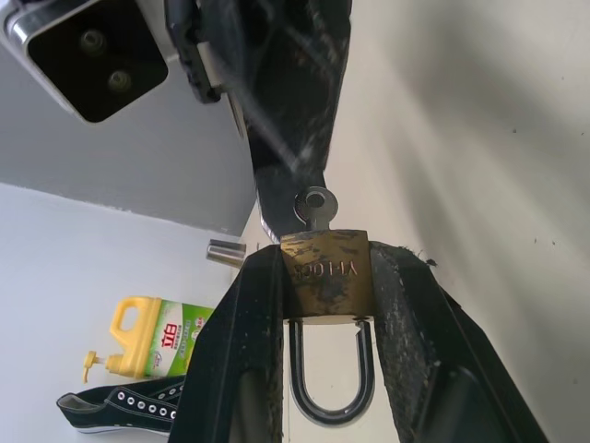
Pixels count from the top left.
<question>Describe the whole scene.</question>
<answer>Two dark gripper fingers hold a worn brass padlock with its shackle open, and a key sits in it. Another black gripper reaches in from the top near the key. On the left, a yellow pump bottle with a green and white label and a black shoe rest on a pale surface.</answer>
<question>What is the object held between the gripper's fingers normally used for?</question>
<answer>Locking things securely</answer>
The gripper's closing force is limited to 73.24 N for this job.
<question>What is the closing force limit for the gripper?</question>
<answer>73.24 N</answer>
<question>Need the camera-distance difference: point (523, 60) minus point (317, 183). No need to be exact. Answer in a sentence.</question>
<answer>The extra depth of point (523, 60) over point (317, 183) is 0.06m.</answer>
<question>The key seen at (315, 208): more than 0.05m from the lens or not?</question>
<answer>yes</answer>
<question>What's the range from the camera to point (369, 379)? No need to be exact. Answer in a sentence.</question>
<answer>Point (369, 379) is at a depth of 0.09m.</answer>
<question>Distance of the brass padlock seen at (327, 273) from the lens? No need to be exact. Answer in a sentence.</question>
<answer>From the lens, the brass padlock seen at (327, 273) is about 0.09m away.</answer>
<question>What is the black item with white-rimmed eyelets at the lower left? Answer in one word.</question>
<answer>Shoe</answer>
